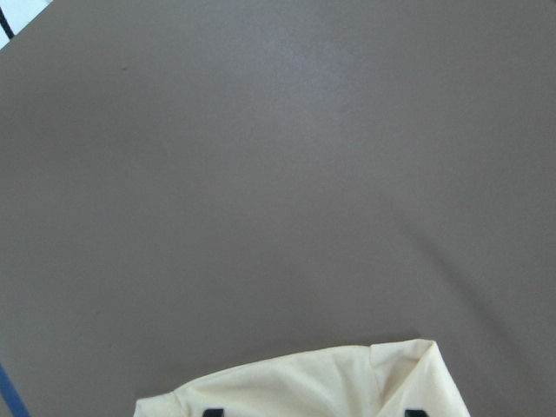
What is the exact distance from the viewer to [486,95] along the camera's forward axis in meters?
0.219

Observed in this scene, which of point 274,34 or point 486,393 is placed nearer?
point 486,393

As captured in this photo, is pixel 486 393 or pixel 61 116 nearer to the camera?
pixel 486 393

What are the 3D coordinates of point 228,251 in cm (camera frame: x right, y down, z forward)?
(-3.0, 2.6, 23.7)

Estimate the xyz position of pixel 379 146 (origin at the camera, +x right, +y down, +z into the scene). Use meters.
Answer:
(0.057, -0.034, 0.227)

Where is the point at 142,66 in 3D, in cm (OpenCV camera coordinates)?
(-9.0, -9.2, 26.3)

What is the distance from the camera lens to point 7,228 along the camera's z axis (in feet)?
0.881

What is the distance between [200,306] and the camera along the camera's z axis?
0.773 ft

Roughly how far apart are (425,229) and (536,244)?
0.055 meters

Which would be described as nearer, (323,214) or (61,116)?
(323,214)

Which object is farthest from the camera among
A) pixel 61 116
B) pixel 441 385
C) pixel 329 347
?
pixel 61 116

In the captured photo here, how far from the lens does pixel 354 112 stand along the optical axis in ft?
0.763

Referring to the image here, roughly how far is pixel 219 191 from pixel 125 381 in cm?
12.6

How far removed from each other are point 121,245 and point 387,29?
0.207 metres

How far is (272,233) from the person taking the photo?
0.233 metres

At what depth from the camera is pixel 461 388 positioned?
20.5 centimetres

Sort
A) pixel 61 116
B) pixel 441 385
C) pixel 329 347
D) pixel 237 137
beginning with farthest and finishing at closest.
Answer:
pixel 61 116
pixel 237 137
pixel 329 347
pixel 441 385

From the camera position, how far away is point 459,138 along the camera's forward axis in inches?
8.64

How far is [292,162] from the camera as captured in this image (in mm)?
236

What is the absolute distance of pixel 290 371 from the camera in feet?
0.691

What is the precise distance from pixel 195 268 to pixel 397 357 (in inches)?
4.79

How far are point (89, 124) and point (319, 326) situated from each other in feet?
0.642

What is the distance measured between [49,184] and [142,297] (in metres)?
0.100
